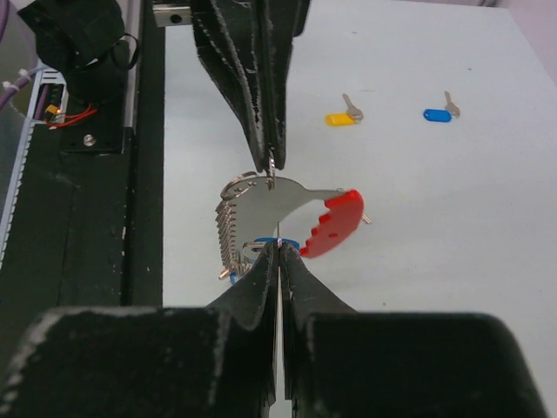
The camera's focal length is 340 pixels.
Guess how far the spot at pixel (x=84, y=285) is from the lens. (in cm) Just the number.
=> 34.8
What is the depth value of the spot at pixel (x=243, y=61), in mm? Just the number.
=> 141
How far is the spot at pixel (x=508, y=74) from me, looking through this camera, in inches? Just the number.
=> 24.3
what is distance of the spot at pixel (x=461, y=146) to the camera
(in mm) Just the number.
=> 522
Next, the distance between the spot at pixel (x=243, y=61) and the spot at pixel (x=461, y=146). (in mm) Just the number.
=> 483
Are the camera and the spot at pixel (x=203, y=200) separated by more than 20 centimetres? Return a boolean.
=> true
